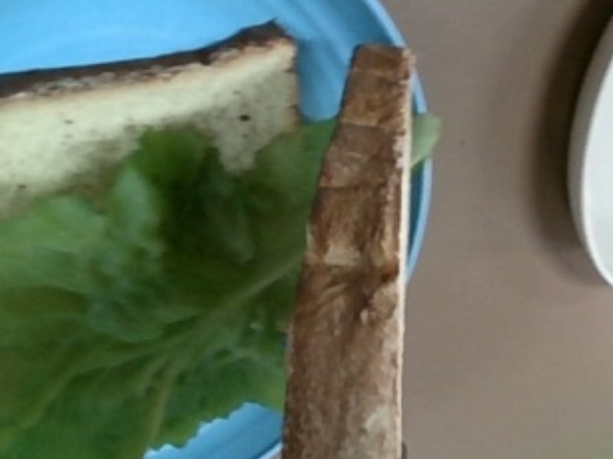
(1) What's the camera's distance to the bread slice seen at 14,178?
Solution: 20.6 cm
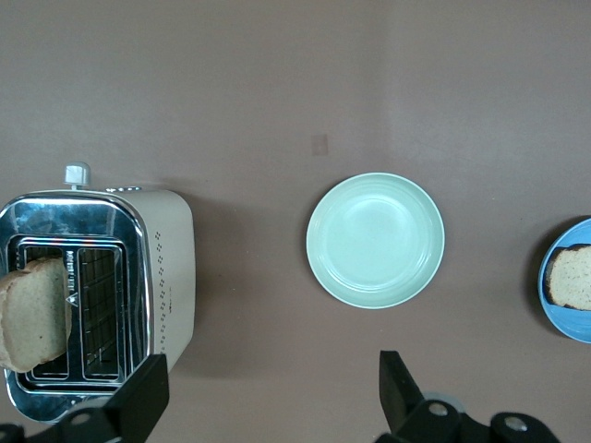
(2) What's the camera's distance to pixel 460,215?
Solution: 53.2 cm
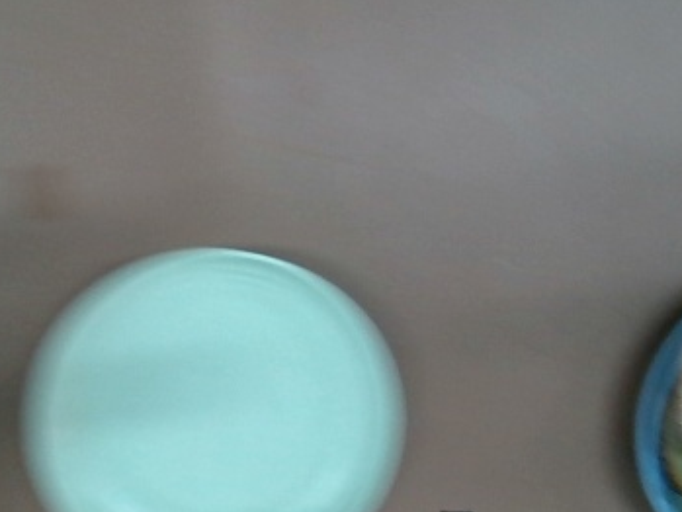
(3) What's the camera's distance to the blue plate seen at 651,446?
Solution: 47.6 cm
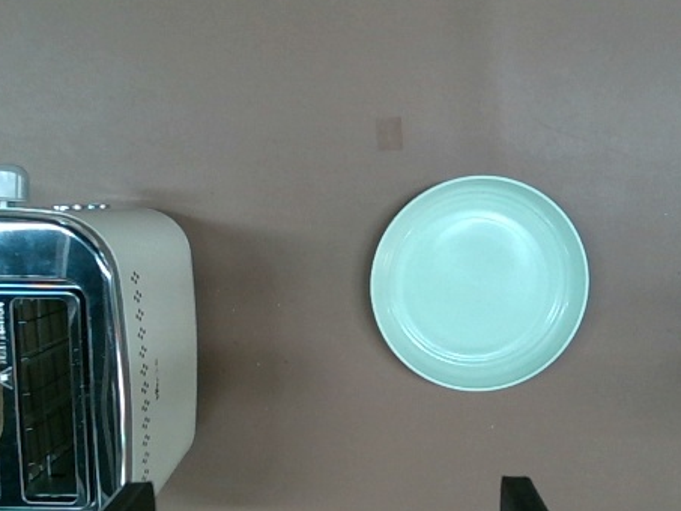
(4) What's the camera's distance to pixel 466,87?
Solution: 52.9 cm
